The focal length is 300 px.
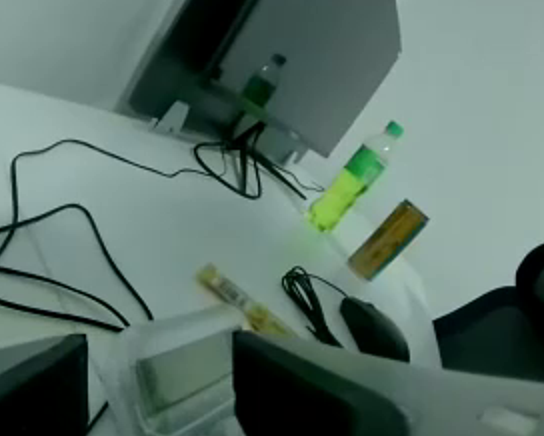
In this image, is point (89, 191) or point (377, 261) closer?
point (89, 191)

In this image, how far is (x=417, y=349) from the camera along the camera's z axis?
1.543 ft

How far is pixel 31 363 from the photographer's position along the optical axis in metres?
0.052

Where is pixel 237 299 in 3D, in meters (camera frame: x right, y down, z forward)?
(-0.026, 0.064, 0.236)

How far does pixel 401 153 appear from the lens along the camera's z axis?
1.124 metres

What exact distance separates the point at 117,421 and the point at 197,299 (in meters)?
0.110

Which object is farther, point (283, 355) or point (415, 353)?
point (415, 353)

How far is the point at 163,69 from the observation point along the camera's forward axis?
0.374 metres

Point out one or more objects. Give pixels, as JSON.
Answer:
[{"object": "thin black cable", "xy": [15, 271]}]

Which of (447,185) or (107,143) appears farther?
(447,185)

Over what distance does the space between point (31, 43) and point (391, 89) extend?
1.142m

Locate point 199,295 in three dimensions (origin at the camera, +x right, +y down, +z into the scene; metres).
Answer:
(-0.051, 0.057, 0.213)

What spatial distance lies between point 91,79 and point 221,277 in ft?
1.293

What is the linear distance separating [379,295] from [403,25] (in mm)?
1023

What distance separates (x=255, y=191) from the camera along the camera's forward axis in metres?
0.534

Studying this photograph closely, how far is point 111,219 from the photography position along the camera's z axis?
8.06 inches

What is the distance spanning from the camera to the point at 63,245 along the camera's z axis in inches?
5.96

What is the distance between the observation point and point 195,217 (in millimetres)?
305
